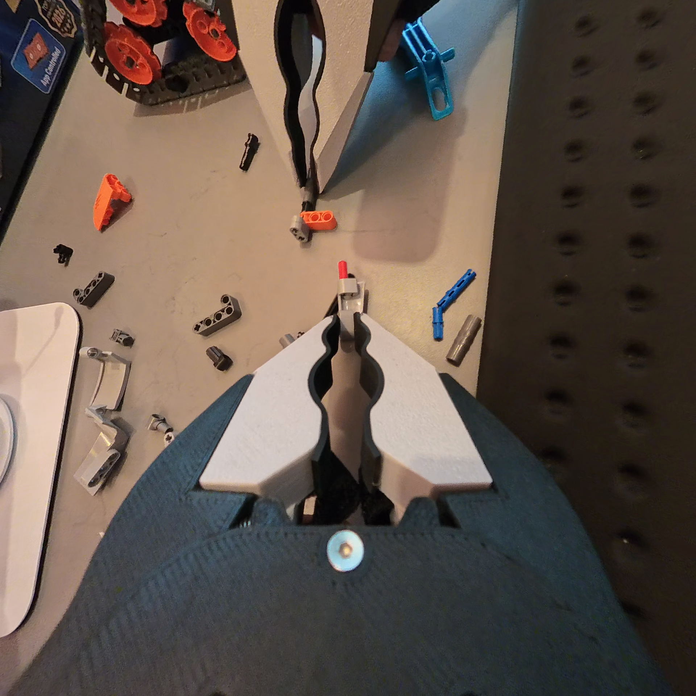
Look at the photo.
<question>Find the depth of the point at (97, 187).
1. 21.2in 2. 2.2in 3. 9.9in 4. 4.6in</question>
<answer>3. 9.9in</answer>
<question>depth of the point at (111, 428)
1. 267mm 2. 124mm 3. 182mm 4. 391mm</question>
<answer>3. 182mm</answer>
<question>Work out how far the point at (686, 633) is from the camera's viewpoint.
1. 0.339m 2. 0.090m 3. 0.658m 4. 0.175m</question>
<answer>2. 0.090m</answer>
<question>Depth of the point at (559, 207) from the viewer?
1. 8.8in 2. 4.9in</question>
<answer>2. 4.9in</answer>
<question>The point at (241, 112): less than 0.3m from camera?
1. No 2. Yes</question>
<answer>2. Yes</answer>
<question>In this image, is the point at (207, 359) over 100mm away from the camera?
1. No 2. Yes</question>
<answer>2. Yes</answer>
